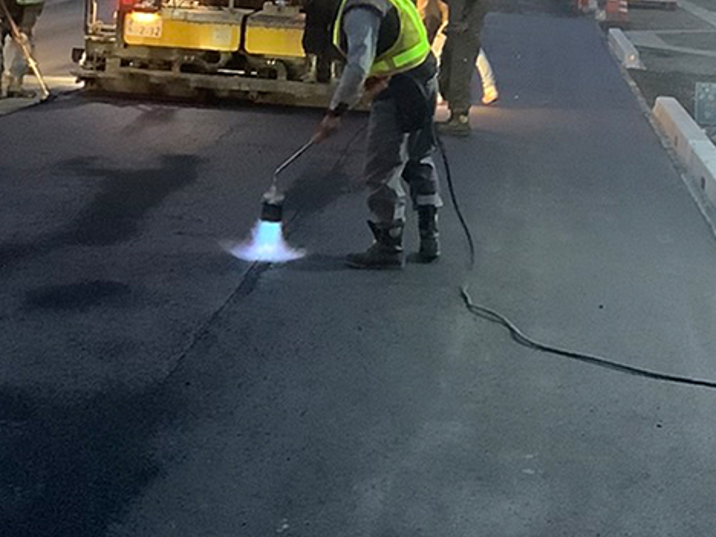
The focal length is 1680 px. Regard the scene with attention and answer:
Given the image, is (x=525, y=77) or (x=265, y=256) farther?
(x=525, y=77)

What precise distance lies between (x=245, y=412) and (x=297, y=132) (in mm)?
8622

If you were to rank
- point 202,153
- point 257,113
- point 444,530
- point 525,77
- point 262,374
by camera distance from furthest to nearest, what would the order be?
point 525,77 > point 257,113 > point 202,153 > point 262,374 > point 444,530

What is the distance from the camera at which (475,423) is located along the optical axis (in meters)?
6.71

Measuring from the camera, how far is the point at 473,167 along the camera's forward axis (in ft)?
44.7

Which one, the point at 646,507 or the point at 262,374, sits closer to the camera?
the point at 646,507

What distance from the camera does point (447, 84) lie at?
1521 centimetres

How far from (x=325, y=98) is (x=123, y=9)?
2.24 metres

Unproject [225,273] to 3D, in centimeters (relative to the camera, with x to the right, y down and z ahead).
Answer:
(-71, 3, 906)

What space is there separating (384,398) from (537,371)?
0.89 m

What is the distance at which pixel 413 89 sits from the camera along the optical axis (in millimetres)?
9172

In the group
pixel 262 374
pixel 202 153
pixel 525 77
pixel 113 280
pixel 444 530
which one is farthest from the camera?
pixel 525 77

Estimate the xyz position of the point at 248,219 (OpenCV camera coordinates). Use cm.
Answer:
(-70, -31, 1070)

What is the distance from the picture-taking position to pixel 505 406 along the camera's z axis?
22.8 feet

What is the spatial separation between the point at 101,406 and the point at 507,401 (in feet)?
5.51

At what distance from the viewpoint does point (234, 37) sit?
16.5m

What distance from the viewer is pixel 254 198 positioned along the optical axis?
11.5 metres

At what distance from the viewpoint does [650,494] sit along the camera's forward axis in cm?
600

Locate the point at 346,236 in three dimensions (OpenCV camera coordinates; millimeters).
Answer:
(-71, -197, 10318)

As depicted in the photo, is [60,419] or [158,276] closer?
[60,419]

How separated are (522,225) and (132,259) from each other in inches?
116

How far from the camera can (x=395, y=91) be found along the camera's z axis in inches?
362

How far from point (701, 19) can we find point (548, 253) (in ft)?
103
